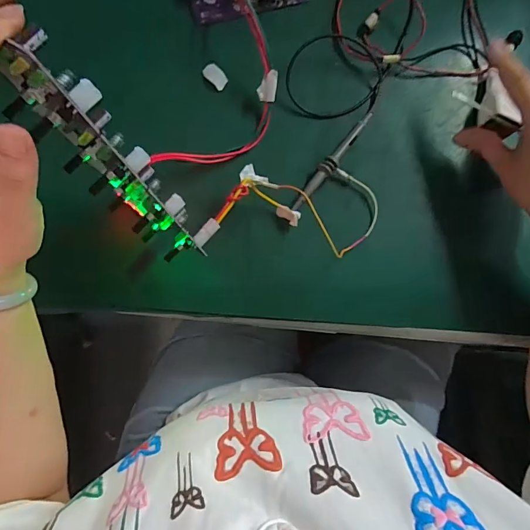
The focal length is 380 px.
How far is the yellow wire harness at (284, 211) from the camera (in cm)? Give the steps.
Edge pixels: (207, 220), (371, 233)
Actual size ≈ 15.3 cm
Apparent size = √((371 − 207)² + (233 − 220)²) = 165 px
Distance = focal length × actual size ÷ apparent size = 380 × 15.3 ÷ 165 = 35.2 cm
